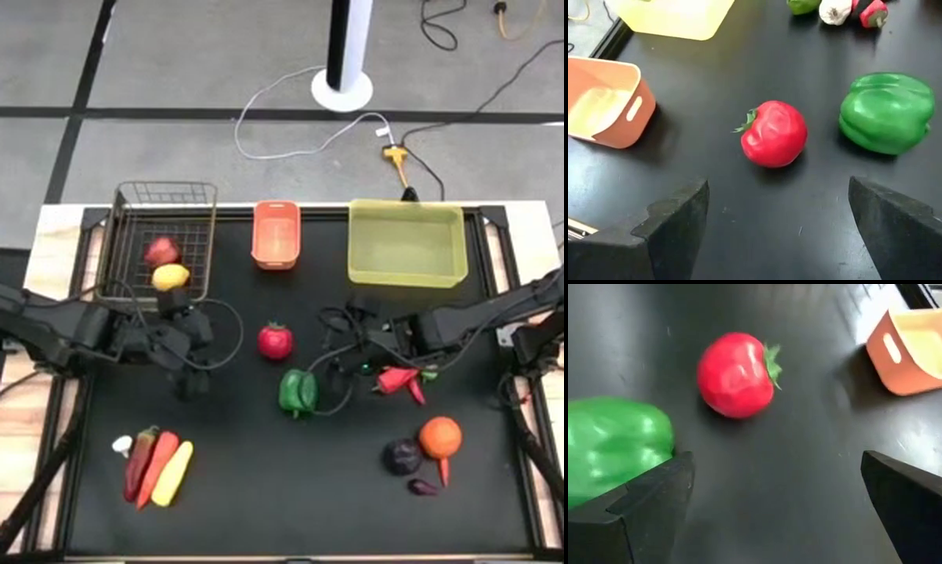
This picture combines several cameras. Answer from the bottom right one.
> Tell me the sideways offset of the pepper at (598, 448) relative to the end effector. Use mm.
103 millimetres left
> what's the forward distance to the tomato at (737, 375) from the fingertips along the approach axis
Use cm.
approximately 9.3 centimetres
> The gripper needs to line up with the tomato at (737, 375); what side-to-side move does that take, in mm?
28 millimetres left
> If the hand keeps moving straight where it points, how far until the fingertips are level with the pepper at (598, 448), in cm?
approximately 3.3 centimetres
